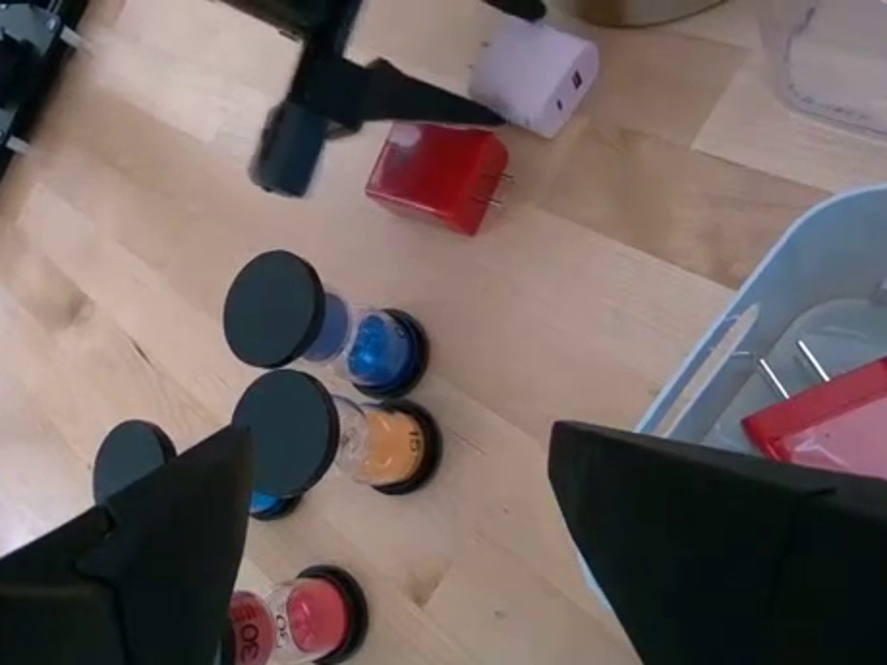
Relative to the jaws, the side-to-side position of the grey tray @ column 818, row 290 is 0.151 metres to the right.
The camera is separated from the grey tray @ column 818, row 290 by 0.214 metres.
